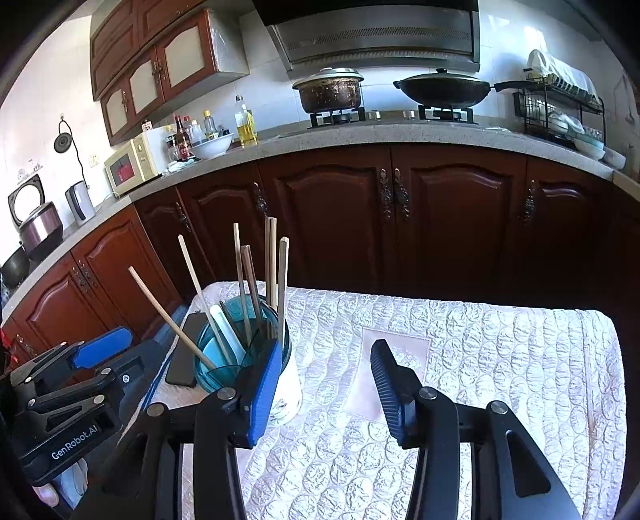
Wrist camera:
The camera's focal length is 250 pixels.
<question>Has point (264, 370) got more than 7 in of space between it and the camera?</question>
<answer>No.</answer>
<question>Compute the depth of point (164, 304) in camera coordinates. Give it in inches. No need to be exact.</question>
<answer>47 in.</answer>
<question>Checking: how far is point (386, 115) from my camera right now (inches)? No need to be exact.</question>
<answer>36 in.</answer>
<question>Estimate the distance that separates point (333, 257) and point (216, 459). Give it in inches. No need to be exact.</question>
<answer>31 in.</answer>
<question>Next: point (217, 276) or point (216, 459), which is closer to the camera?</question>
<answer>Point (216, 459).</answer>
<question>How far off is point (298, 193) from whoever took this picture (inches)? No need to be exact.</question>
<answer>28 in.</answer>
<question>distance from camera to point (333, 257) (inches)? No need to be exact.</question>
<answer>33 in.</answer>
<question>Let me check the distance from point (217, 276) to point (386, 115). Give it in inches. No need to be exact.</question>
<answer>43 in.</answer>
